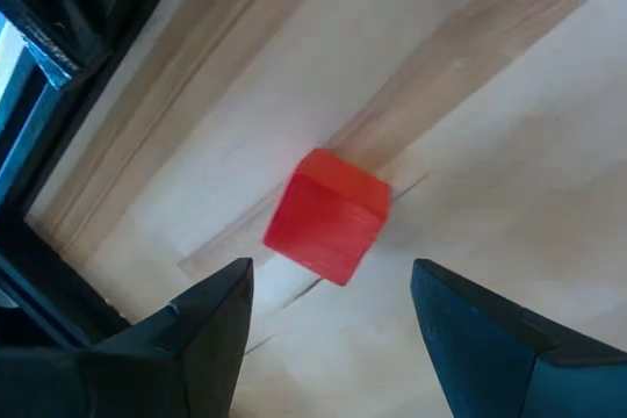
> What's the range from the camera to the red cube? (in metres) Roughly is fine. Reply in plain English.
The depth of the red cube is 0.11 metres.
